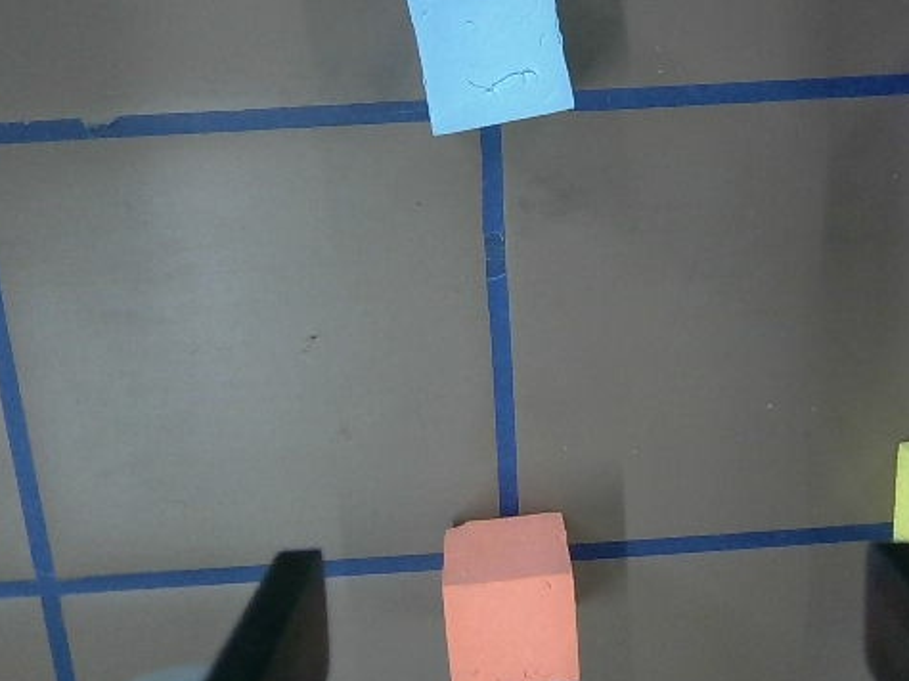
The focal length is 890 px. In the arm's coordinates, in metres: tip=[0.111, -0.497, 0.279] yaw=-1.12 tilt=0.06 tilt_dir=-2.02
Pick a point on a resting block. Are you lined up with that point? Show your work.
Resting block: at (509, 593)
Where the gripper would land: (527, 270)
Gap right in the picture: about -0.012 m
Gap up in the picture: about -0.144 m
Picture right, in the arm's axes = (cos(yaw), sin(yaw)) = (cos(-1.12), sin(-1.12)) = (0.436, -0.900)
Picture up, in the arm's axes = (-sin(yaw), cos(yaw)) = (0.900, 0.436)
Move = gap right * picture right + gap up * picture up = -0.012 * (0.436, -0.900) + (-0.144) * (0.900, 0.436) = (-0.135, -0.052) m
New position = tip + move = (0.111, -0.497) + (-0.135, -0.052) = (-0.024, -0.549) m
Distance to move = sqrt((-0.135)^2 + (-0.052)^2) = 0.145 m
Lined up (within 0.02 m)? 0.145 >= 0.02, so no
